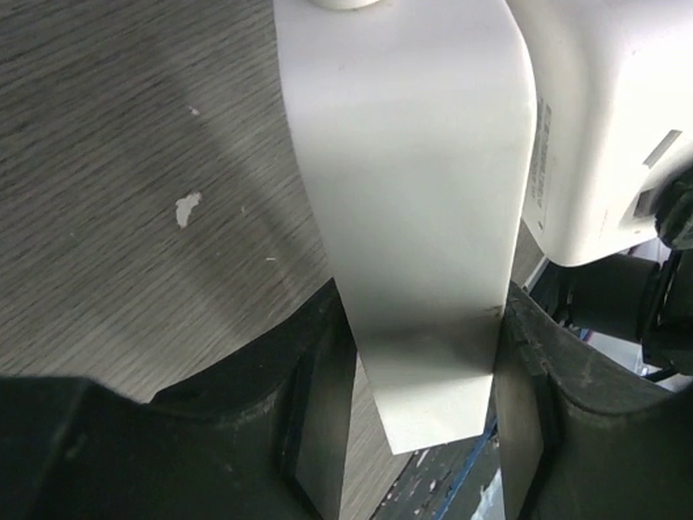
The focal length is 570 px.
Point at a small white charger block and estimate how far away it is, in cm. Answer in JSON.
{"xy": [405, 71], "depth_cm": 7.1}
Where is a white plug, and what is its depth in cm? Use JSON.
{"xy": [691, 5], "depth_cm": 7.3}
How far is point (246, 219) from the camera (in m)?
0.178
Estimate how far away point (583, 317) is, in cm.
41.2
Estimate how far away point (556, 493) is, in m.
0.067
